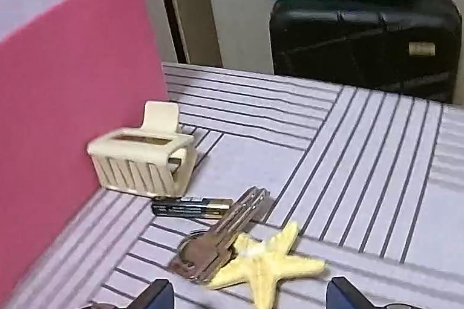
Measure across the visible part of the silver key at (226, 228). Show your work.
Physical size ≈ 6.1 cm
Edge pixels: (181, 275), (265, 189)
Apparent size = √((265 - 181)² + (275 - 189)²) = 120 px
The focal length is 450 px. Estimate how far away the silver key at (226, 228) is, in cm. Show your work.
Distance from the camera = focal length × physical size / apparent size = 450 × 6.1 / 120 = 22.9 cm
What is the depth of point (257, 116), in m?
0.298
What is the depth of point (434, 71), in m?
0.753
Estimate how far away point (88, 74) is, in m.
0.232
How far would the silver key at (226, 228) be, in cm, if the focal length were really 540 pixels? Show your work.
Distance from the camera = focal length × physical size / apparent size = 540 × 6.1 / 120 = 27.4 cm
